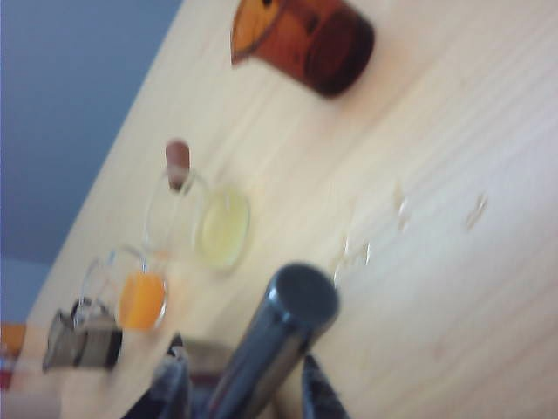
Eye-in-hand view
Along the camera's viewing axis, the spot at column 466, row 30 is 17 centimeters out.
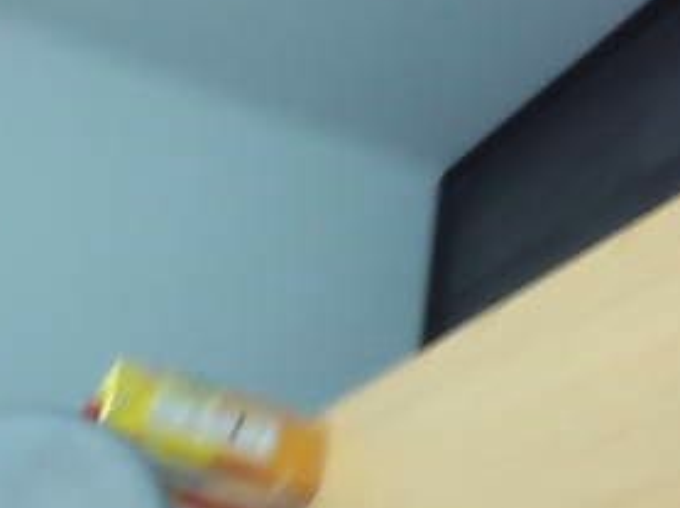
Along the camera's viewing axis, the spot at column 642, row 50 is 215 centimeters out.
